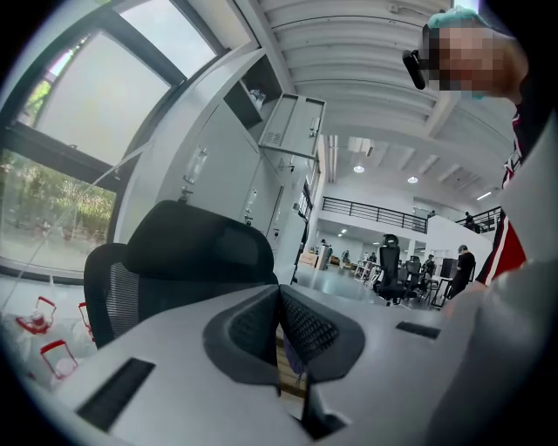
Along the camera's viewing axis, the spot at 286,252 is 123 cm out.
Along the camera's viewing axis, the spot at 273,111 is 58 cm out.
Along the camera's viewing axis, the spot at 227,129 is 37 cm out.
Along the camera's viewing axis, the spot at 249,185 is 56 cm out.
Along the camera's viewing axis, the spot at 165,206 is 23 cm out.
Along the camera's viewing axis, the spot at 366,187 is 586 cm out.
